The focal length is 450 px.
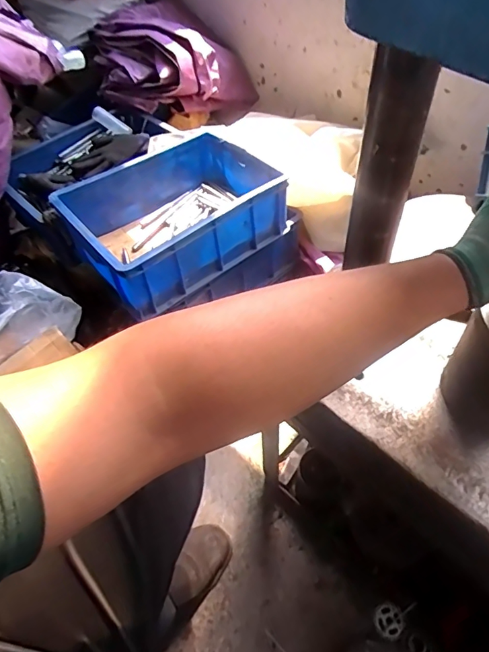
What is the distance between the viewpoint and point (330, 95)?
1.130 m

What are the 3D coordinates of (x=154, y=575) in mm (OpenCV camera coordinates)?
(-97, 271, 519)

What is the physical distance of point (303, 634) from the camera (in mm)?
787

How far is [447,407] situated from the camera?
0.539 metres

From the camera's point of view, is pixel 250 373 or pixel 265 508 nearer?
pixel 250 373

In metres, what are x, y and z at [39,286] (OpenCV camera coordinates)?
(-0.355, -0.070, 0.801)

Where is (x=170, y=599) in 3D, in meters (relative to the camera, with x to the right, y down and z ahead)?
(-0.117, 0.435, 0.762)

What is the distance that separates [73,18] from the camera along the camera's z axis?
49.30 inches

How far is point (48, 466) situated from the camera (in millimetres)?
241

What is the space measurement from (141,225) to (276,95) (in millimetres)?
616

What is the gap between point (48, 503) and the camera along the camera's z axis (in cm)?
24.1

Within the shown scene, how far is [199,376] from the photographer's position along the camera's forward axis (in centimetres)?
27.5

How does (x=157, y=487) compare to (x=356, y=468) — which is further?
(x=356, y=468)

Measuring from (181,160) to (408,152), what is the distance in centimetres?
63.0

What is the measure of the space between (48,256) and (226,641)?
86.2 cm

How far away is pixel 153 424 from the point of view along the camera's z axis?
268 millimetres

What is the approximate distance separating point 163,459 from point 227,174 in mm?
838

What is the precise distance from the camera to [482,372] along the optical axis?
0.477 metres

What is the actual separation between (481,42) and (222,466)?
0.850 m

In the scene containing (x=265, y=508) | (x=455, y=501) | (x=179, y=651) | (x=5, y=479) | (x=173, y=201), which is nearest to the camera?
(x=5, y=479)

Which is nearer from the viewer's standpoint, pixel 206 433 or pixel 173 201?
pixel 206 433

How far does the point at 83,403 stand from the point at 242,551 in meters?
0.718

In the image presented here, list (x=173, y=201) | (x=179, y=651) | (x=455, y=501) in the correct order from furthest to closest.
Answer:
(x=173, y=201) > (x=179, y=651) > (x=455, y=501)
